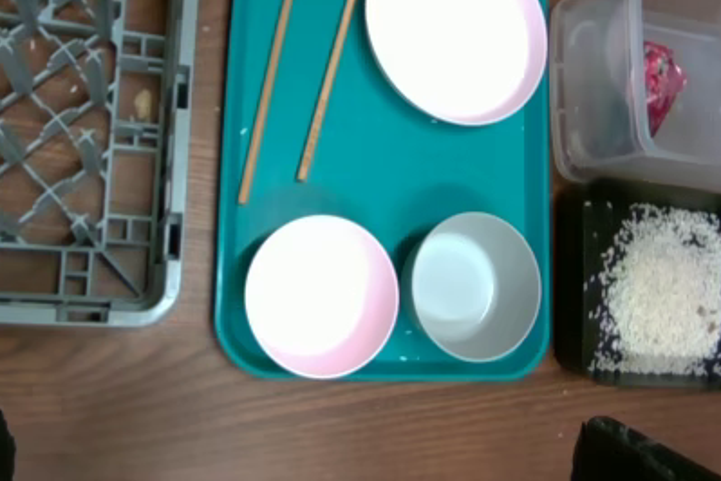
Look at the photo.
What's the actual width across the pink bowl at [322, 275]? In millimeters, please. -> 119 mm
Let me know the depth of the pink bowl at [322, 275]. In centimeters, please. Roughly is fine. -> 46 cm
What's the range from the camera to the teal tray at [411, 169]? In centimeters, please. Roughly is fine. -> 52 cm
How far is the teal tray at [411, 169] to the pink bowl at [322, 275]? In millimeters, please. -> 134 mm
